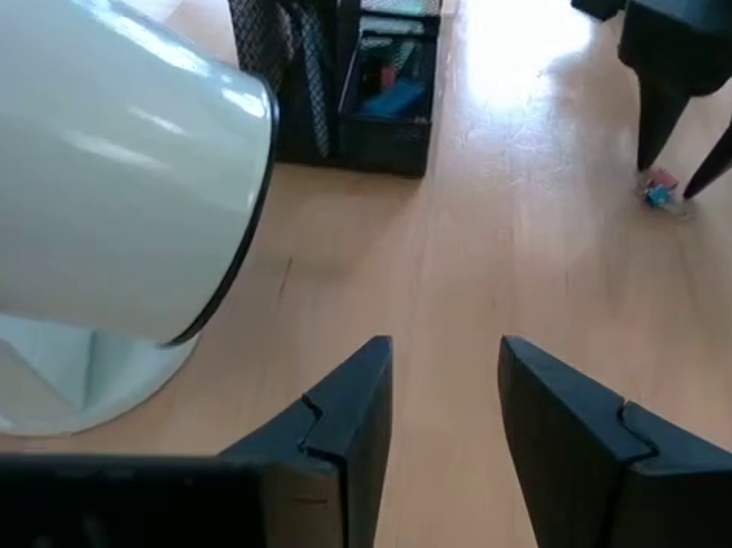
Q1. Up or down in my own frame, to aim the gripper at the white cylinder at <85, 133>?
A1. up

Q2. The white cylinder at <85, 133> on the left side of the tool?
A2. yep

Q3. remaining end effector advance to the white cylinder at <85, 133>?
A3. approx. 3 centimetres

